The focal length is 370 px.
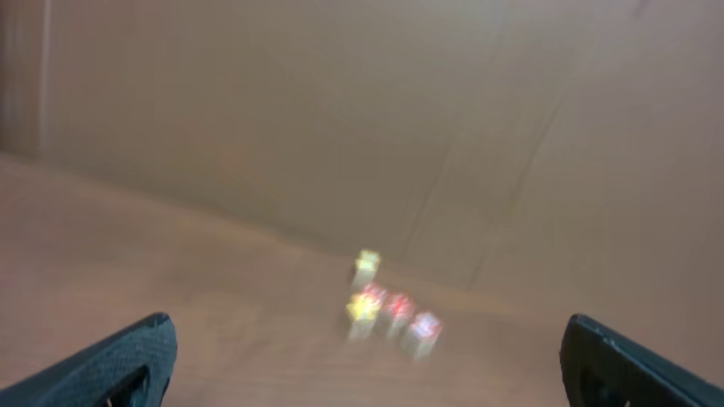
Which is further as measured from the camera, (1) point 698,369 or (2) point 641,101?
(1) point 698,369

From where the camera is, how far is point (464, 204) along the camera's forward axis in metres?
0.637

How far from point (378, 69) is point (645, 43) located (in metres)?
0.411

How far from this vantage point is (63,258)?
407mm

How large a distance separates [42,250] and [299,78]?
0.394 metres

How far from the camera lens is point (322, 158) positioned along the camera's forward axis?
611 millimetres

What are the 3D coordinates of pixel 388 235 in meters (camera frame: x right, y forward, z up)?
(0.044, 0.654, -0.056)

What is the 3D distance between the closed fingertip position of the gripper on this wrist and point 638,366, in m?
0.059

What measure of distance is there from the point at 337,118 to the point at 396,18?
0.560ft

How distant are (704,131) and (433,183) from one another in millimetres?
456

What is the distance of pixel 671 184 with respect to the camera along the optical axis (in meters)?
0.635

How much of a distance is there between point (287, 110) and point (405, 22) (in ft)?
0.733

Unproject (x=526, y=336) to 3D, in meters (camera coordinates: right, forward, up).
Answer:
(0.257, 0.577, -0.209)

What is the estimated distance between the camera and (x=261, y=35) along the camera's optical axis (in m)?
0.550

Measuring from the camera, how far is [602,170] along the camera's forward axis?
62.3 centimetres

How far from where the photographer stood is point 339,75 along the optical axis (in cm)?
56.8

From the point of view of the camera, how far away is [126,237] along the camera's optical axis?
0.481m

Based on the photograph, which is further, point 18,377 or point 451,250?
point 451,250

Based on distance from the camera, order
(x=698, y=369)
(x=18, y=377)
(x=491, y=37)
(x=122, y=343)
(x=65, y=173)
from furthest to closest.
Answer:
(x=698, y=369) > (x=65, y=173) > (x=491, y=37) > (x=18, y=377) > (x=122, y=343)

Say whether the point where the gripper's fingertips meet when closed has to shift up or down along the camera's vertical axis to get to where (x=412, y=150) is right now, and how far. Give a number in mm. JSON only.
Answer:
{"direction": "up", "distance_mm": 122}

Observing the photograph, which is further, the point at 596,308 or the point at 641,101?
the point at 596,308

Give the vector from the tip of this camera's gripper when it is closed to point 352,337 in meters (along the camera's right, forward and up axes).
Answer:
(-0.012, 0.346, -0.126)

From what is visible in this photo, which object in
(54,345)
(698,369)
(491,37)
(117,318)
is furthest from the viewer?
(698,369)

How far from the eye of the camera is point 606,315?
2.379 ft

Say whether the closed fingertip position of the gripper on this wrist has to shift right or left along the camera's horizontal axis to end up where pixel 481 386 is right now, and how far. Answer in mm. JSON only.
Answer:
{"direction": "right", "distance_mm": 140}

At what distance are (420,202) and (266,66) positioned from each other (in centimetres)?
33.2

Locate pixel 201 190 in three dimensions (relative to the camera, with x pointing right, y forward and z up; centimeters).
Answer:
(-27.8, 63.0, 2.4)
